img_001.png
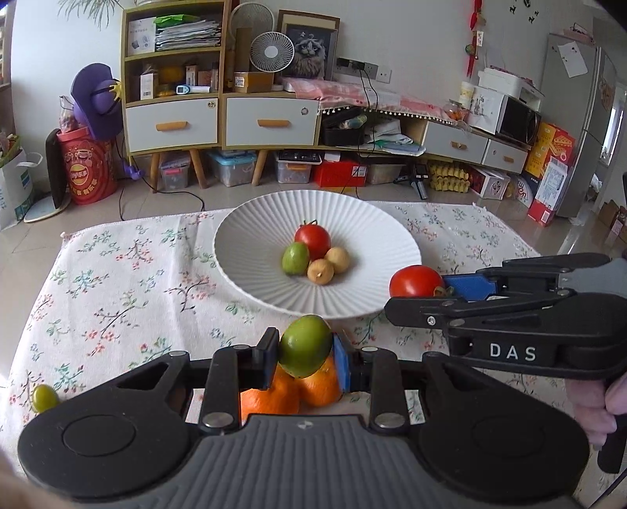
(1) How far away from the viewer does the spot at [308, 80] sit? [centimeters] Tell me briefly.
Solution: That's 105.3 centimetres.
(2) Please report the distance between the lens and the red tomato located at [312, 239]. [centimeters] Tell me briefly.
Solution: Estimated at 30.4 centimetres.
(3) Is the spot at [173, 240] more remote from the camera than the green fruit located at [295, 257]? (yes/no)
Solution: yes
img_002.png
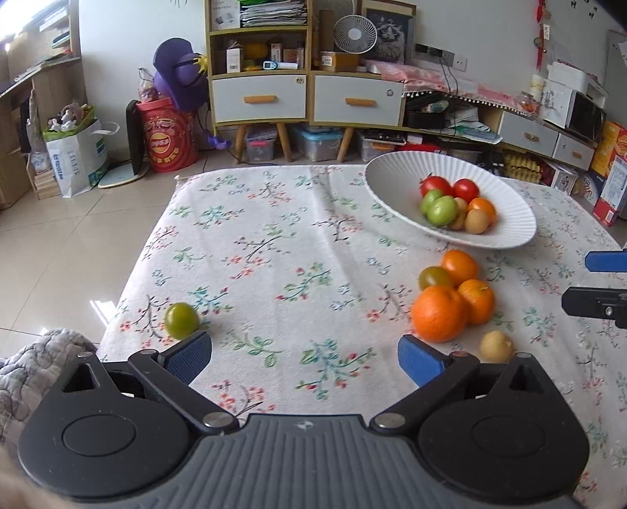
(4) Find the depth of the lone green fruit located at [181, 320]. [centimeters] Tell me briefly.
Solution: I'd say 18.8 centimetres.
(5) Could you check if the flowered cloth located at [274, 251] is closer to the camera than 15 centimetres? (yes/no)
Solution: no
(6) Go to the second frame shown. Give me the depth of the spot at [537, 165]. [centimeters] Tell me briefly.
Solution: Its depth is about 120.8 centimetres.
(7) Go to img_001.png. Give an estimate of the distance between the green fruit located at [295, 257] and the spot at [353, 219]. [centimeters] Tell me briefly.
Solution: It's about 11.0 centimetres.
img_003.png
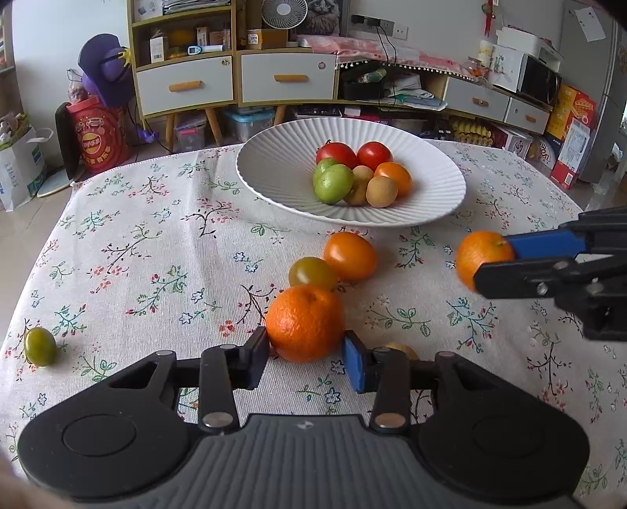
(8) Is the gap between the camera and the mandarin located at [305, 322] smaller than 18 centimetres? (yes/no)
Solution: yes
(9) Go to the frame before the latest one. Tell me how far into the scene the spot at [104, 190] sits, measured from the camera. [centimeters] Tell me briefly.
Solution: 108.5 centimetres.
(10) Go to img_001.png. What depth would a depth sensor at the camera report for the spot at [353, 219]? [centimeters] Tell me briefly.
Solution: It's 35.3 centimetres away.
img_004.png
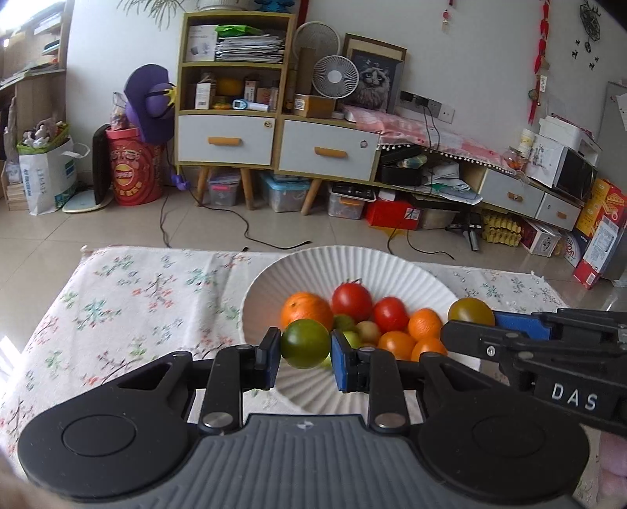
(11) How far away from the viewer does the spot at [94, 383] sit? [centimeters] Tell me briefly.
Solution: 18.4 centimetres, roughly.
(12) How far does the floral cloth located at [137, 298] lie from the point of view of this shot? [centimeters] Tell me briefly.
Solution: Somewhere near 27.2 centimetres.
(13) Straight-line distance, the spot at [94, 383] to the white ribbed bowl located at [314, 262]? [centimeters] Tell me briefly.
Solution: I get 24.3 centimetres.
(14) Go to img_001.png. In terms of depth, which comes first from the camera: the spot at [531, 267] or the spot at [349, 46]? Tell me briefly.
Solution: It looks like the spot at [531, 267] is nearer.
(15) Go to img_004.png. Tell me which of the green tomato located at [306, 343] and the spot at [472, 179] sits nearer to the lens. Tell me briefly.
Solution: The closer one is the green tomato located at [306, 343].
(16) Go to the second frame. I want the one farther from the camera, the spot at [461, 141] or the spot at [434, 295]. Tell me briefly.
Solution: The spot at [461, 141] is the farther one.
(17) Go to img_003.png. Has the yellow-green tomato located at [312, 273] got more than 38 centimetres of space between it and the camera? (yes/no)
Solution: no
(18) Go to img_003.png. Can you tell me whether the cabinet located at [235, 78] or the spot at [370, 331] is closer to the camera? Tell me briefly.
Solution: Pretty sure it's the spot at [370, 331].
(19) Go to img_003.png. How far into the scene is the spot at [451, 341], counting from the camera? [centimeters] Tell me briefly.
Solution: 16.9 centimetres.
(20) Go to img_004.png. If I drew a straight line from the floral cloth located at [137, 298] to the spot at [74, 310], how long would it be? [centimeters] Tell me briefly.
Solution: Best guess: 7.9 centimetres.
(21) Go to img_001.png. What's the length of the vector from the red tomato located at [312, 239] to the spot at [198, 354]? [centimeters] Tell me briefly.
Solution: Just about 16.0 centimetres.
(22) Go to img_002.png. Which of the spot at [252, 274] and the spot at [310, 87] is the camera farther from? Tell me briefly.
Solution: The spot at [310, 87], by depth.
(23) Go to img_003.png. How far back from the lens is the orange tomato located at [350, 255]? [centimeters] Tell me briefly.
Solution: Its depth is about 18.9 centimetres.
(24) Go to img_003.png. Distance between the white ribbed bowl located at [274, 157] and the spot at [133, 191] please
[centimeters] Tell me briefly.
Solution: Close to 16.7 centimetres.
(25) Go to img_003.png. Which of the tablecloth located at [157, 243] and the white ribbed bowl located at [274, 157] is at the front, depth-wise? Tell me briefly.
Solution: The tablecloth is in front.
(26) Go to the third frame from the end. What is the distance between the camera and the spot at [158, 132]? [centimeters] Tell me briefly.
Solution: Its depth is about 103.7 centimetres.
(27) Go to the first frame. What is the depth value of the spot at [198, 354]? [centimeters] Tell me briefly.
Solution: The depth is 22.5 centimetres.
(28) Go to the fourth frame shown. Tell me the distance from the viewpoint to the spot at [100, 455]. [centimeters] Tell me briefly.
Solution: Roughly 3.9 centimetres from the viewpoint.
